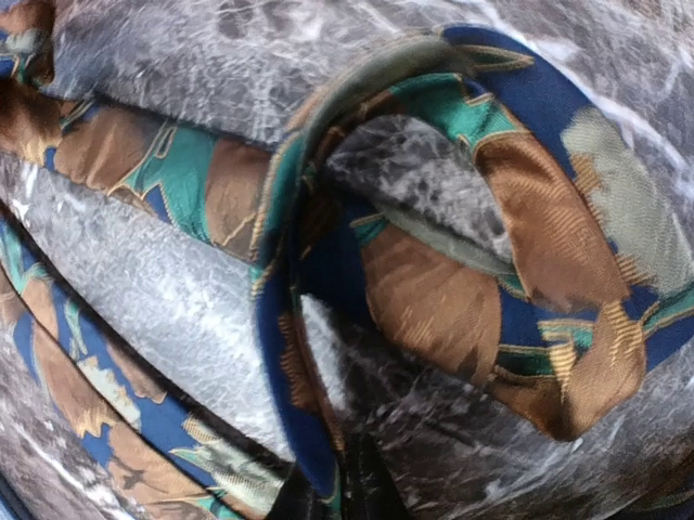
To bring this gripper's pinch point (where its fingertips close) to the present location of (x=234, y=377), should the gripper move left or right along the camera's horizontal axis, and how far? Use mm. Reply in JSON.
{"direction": "left", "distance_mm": 31}

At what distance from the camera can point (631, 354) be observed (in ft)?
0.221

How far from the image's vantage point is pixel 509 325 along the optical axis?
0.082m

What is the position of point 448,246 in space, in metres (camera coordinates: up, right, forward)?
(0.004, 0.028, 0.089)

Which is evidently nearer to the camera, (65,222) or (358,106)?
(358,106)

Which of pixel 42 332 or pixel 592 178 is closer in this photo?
pixel 592 178

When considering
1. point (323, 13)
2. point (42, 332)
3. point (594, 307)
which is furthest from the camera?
point (42, 332)

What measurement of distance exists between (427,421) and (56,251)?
153mm

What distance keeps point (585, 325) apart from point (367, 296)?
0.179 ft

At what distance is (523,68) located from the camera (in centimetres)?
8.0

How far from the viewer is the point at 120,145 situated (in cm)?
10.4

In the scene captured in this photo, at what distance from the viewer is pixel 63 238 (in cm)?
12.4

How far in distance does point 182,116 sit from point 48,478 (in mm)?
201

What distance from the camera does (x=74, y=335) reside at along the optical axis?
0.388 ft

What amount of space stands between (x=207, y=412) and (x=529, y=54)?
14.4cm

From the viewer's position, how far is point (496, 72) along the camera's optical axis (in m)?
0.082

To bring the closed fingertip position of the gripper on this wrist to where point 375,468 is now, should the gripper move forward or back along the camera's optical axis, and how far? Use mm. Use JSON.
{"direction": "back", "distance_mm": 21}

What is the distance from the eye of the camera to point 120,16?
0.385 ft

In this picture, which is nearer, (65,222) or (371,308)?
(371,308)

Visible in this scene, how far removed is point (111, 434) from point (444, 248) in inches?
5.18

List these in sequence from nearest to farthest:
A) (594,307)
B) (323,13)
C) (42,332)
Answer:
(594,307), (323,13), (42,332)

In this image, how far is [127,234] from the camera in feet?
0.376

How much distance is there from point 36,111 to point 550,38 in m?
0.188

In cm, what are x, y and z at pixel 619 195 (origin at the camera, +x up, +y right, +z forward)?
(1.7, 7.3, 7.6)

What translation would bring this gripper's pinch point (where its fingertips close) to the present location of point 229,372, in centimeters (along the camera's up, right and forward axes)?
(1.8, -3.3, 1.3)

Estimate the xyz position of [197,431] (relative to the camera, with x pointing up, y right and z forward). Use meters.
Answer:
(-0.055, -0.045, 0.105)

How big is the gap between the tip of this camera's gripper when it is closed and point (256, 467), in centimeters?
2.9
